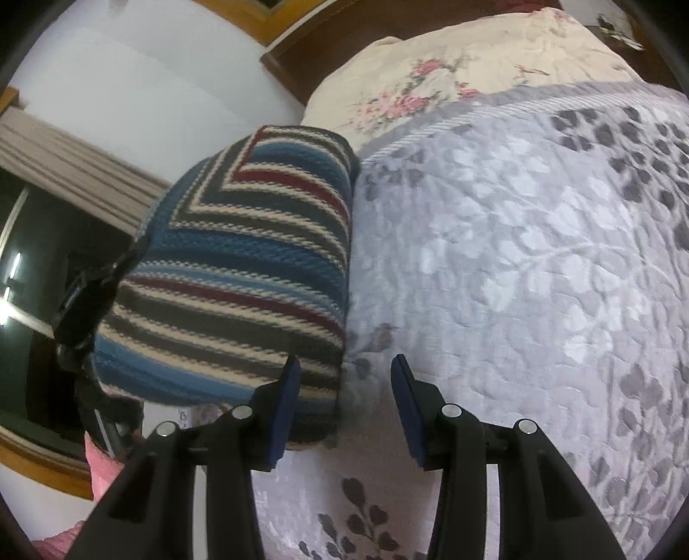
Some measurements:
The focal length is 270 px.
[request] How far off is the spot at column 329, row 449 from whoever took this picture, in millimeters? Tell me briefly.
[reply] Approximately 217 mm.
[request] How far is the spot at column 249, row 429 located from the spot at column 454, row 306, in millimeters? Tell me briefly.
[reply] Close to 161 mm.
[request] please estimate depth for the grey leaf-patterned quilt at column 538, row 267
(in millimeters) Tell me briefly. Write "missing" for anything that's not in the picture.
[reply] 148 mm, roughly.
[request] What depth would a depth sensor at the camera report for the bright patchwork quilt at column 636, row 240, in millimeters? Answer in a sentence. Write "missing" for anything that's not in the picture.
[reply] missing
